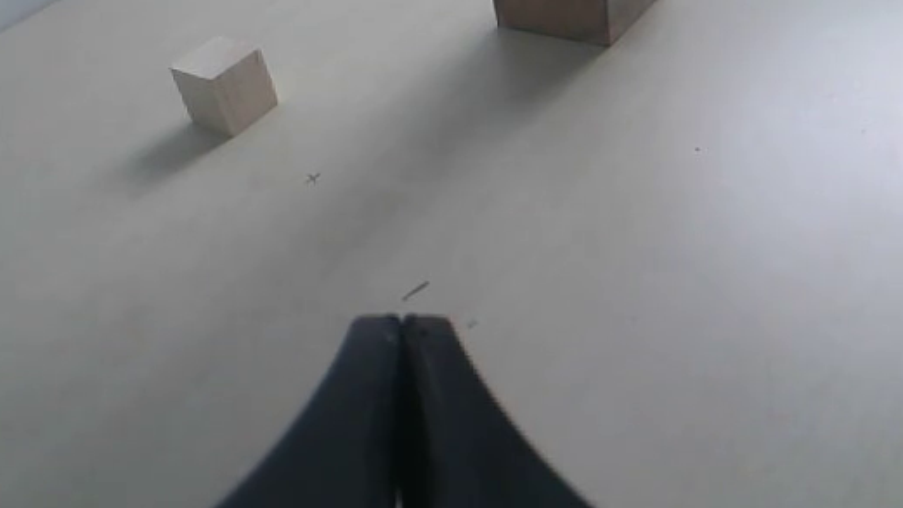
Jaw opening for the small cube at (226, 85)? About 55 millimetres
